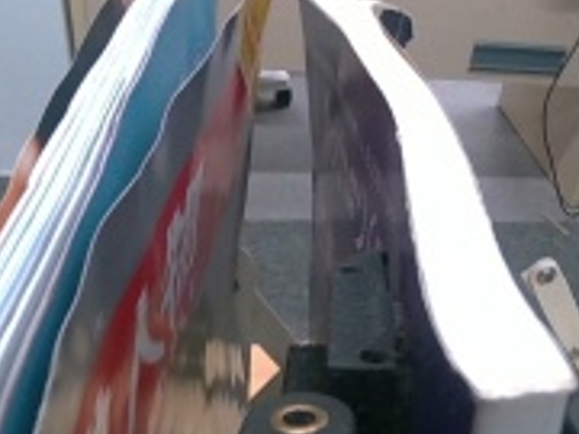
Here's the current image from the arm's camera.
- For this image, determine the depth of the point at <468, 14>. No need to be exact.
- 146 centimetres
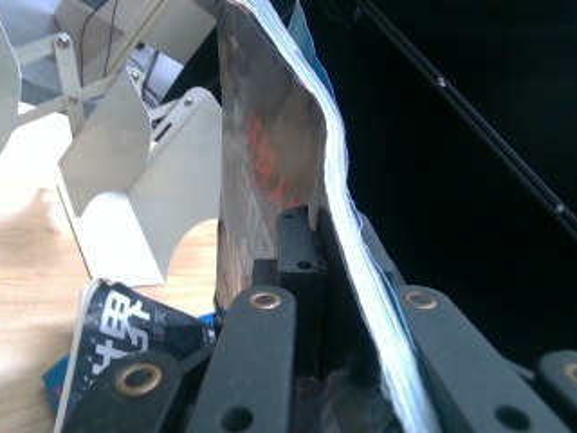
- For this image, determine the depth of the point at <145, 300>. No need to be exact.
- 33 centimetres
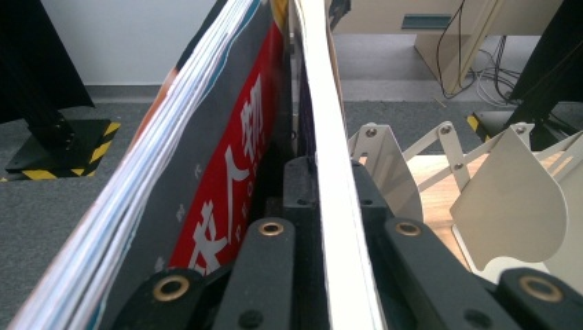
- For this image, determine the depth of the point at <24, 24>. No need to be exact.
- 105 centimetres
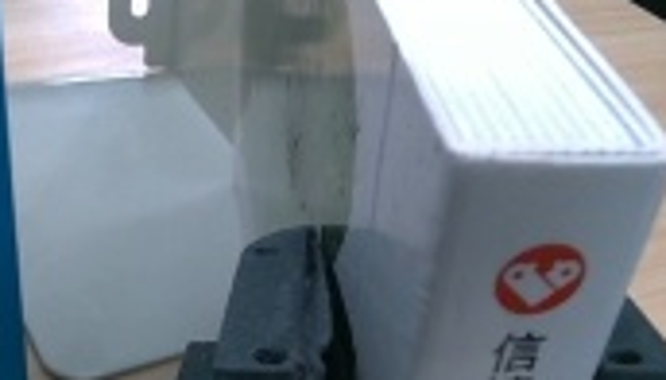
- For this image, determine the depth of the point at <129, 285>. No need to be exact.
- 22 centimetres
